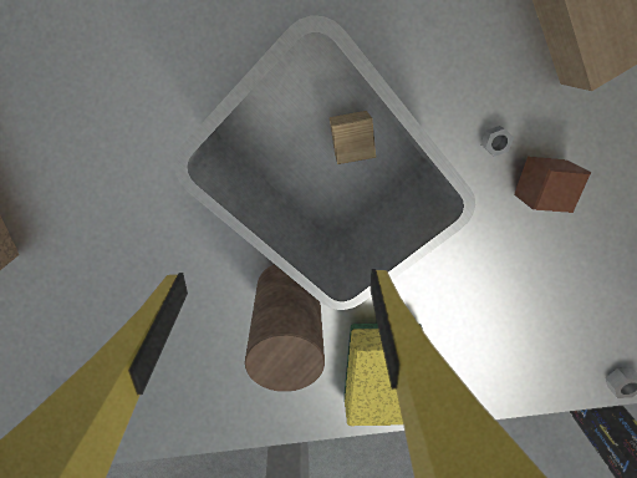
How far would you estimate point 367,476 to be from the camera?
6.689ft

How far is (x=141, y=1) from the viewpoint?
0.707 ft

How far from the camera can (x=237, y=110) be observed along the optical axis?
0.242 m

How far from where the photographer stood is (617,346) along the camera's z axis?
14.16 inches

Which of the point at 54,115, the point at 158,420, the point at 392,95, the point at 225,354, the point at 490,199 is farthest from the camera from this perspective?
the point at 158,420

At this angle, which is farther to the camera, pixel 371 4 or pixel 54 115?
pixel 54 115

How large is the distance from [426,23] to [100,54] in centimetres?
19.0

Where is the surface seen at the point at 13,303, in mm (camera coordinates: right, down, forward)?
(-241, 50, 307)

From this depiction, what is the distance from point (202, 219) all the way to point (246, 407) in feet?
0.664

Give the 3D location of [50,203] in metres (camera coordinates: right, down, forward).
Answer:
(-0.185, -0.024, 0.269)

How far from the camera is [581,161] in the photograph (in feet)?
0.890

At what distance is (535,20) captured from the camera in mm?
228

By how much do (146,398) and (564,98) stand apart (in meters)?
0.415

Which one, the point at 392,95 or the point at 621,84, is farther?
the point at 621,84

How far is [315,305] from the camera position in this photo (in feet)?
0.882

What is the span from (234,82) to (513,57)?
170mm

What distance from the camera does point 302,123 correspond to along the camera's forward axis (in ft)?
0.813
